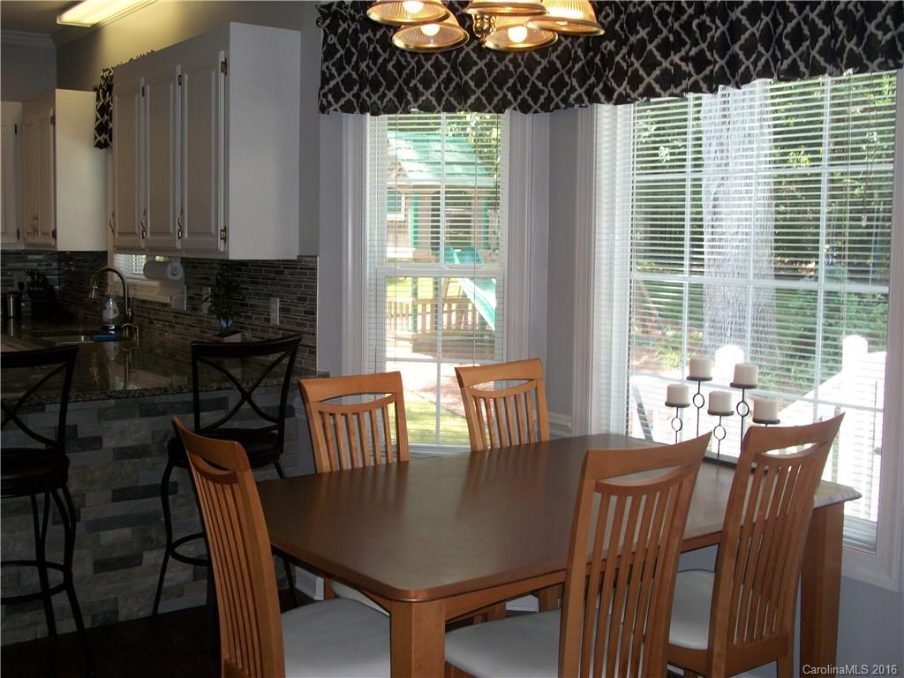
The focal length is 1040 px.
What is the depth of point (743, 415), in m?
3.228
